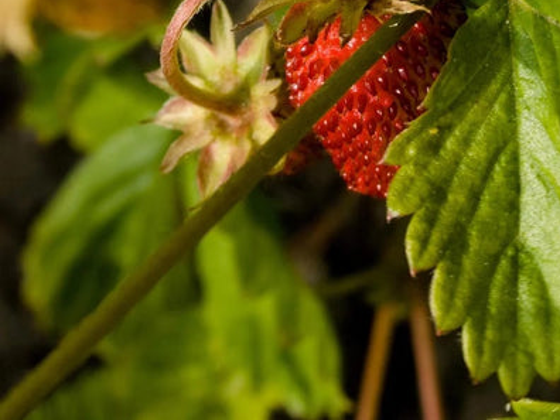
What distance is the green foliage at pixel (501, 211) from the camera at?
(1) 0.487 m
(2) 0.117 m
(3) 0.239 m
(4) 0.995 m
(2)

What's the distance from my viewpoint to the wild strawberry at pixel (372, 91)?
(1) 0.032 m
(2) 0.121 m
(3) 0.062 m
(2)

What's the straight distance from the green foliage at pixel (501, 211) over to the wild strawberry at pixel (372, 91) in meters?
0.012 m

